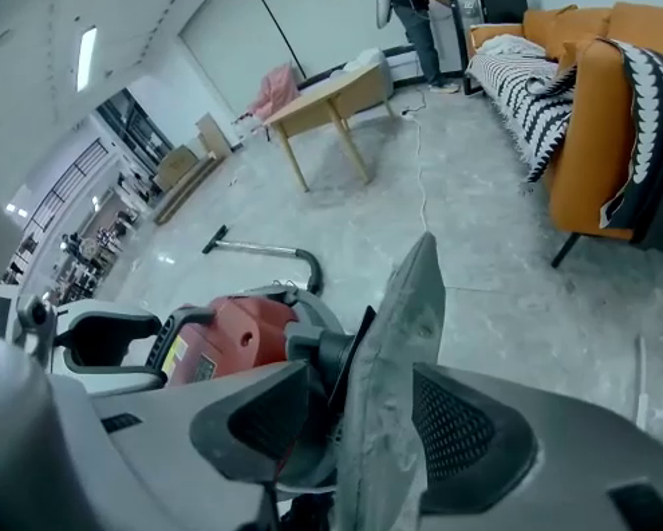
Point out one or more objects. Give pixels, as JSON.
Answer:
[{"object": "orange sofa", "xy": [592, 132]}]

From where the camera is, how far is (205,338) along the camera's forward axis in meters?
0.18

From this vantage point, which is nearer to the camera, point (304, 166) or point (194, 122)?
point (304, 166)

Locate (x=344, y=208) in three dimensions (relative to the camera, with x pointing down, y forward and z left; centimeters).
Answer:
(-27.0, 93.3, -6.1)

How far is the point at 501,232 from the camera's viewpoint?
517mm

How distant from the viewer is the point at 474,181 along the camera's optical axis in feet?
2.22

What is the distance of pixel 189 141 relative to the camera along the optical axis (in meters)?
3.88

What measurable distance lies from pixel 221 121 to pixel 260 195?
3371 millimetres

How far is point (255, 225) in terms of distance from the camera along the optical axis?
4.113ft

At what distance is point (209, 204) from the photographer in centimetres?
217.5

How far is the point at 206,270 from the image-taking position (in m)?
1.25

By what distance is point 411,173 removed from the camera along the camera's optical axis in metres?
0.87

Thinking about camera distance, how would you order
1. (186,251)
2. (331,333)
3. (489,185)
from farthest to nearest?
1. (186,251)
2. (489,185)
3. (331,333)

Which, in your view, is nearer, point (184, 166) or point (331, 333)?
point (331, 333)

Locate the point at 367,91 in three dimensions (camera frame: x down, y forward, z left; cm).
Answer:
(-92.7, 87.1, -17.1)

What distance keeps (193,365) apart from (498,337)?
0.59m

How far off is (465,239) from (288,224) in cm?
84.5

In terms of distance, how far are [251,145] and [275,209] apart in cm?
300.1
